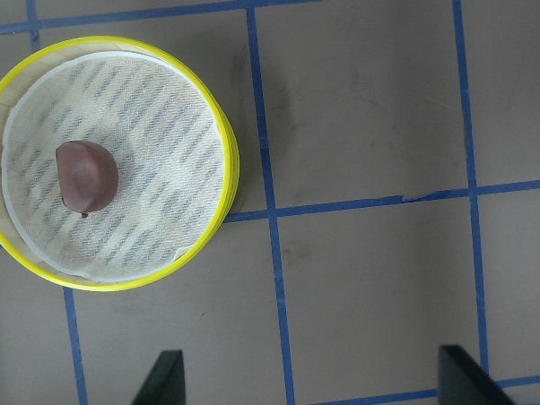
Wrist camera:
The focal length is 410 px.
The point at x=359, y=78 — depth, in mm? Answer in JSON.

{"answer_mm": 470}

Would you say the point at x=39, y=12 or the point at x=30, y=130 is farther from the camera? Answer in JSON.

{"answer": "point at x=39, y=12"}

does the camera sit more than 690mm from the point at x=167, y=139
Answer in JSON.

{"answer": false}

